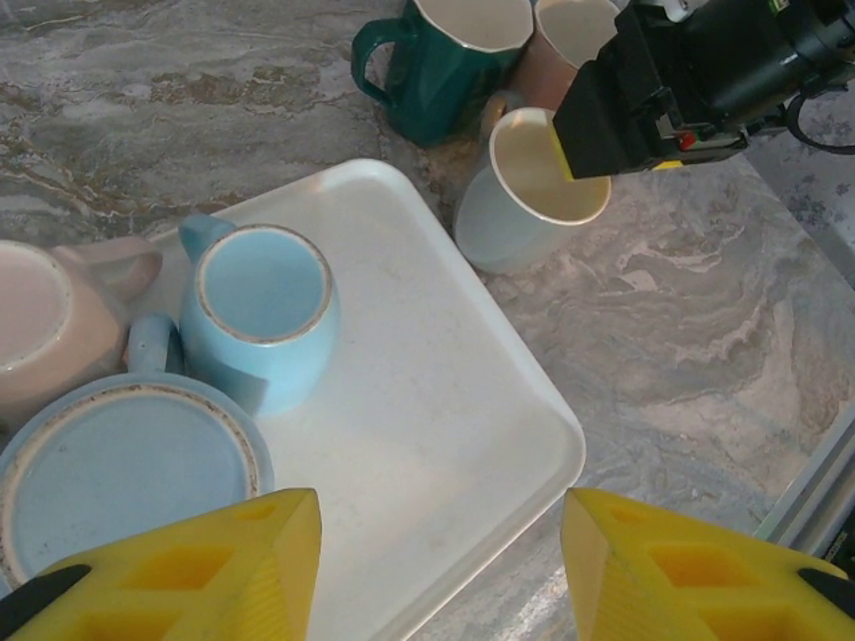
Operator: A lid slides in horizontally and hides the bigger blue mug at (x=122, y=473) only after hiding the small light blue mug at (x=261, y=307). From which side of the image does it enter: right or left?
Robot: right
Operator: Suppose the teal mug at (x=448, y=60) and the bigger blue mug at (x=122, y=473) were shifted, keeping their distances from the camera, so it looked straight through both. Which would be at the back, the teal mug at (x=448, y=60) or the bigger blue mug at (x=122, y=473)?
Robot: the teal mug
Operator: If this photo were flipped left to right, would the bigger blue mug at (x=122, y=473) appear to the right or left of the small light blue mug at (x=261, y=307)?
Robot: right
